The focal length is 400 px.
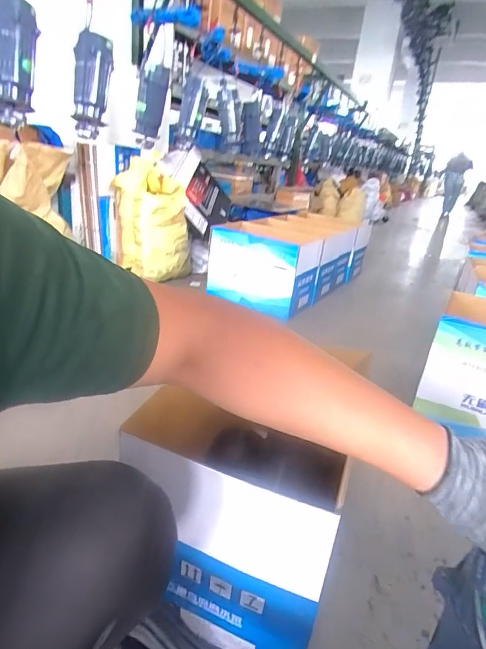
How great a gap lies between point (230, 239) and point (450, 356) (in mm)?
1223

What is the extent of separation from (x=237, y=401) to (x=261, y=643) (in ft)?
1.402

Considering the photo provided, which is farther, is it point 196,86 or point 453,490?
point 196,86

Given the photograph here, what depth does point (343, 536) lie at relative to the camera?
34.46 inches

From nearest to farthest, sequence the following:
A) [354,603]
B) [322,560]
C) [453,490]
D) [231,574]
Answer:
[453,490] < [322,560] < [231,574] < [354,603]

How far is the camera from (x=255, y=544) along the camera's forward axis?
51.1 centimetres

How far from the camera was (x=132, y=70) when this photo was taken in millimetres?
1956

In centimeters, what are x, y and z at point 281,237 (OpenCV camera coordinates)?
(21.1, -47.3, 220.4)

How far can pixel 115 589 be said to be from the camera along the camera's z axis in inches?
12.15

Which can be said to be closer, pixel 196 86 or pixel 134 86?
pixel 134 86

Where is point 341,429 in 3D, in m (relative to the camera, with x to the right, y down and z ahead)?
(0.090, 0.095, 0.371)

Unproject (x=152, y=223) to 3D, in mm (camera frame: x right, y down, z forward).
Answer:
(-483, -539, 2145)

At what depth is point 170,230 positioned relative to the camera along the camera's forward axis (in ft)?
6.984

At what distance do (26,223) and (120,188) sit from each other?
6.804ft

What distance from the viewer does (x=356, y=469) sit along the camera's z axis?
100.9 cm

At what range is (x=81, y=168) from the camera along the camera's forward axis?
2079 millimetres

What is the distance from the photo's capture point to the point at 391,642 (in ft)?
2.271

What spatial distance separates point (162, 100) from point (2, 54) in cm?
81.8

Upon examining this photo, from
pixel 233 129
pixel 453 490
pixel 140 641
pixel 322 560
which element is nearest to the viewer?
pixel 453 490

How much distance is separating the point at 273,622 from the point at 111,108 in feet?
7.443

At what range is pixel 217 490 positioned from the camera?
1.635 feet

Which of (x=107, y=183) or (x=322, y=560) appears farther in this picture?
(x=107, y=183)

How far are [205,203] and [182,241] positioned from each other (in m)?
0.730
